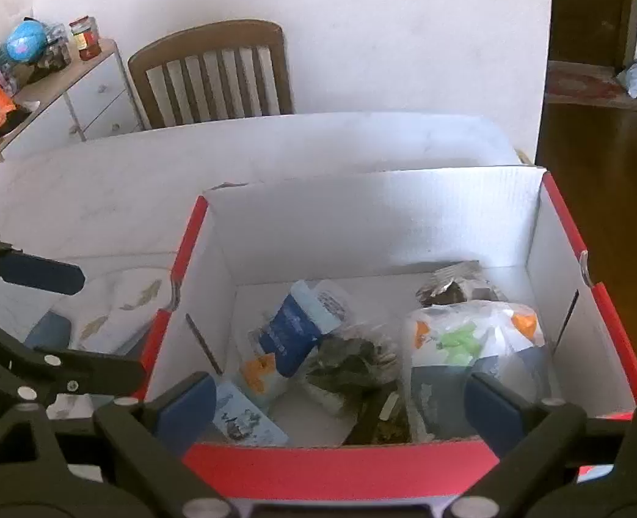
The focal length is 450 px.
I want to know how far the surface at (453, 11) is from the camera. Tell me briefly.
97.9 centimetres.
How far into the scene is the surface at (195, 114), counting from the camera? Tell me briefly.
Maybe 122.6 centimetres.
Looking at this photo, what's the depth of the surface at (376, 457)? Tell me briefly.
The camera is 17.7 centimetres from the surface at (376, 457).
